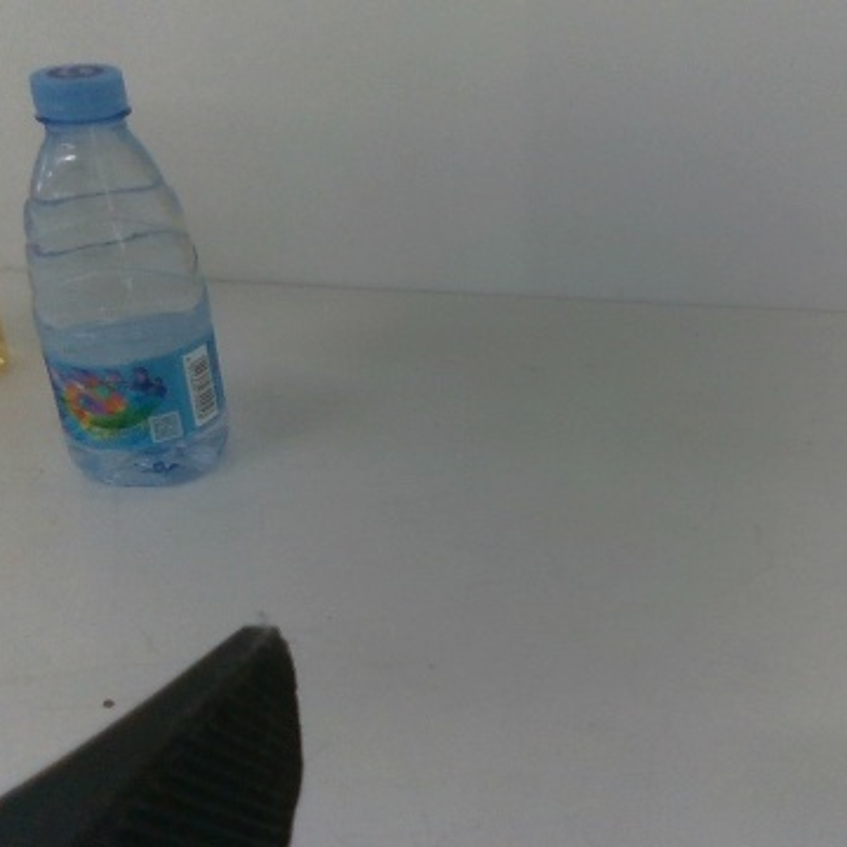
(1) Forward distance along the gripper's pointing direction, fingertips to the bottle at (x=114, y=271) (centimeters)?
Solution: 29.2 centimeters
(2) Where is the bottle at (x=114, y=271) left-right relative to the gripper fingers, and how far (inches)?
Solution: left 6.9 inches
